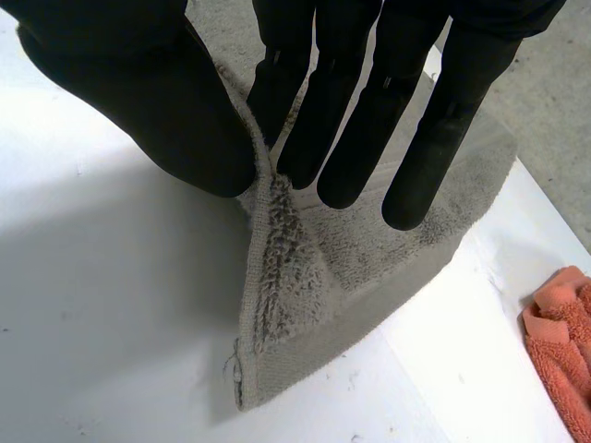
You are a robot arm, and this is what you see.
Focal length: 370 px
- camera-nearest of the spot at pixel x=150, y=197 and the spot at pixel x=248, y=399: spot at pixel x=248, y=399
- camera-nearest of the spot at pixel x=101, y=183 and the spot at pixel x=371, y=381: spot at pixel x=101, y=183
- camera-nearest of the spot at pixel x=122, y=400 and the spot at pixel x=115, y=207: spot at pixel x=122, y=400
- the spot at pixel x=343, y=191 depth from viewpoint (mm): 130
